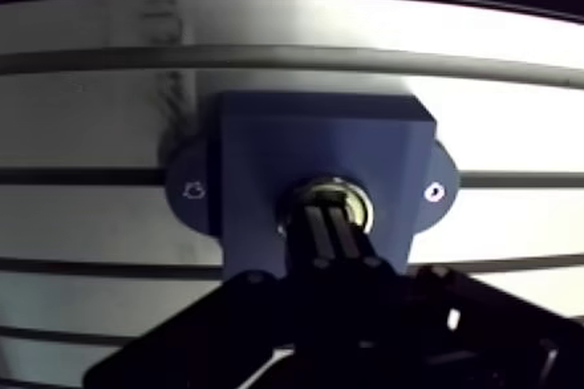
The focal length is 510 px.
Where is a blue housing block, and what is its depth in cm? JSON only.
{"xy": [323, 142], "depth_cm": 17.1}
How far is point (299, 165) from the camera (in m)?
0.174
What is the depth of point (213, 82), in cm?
18.5
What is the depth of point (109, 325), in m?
0.248
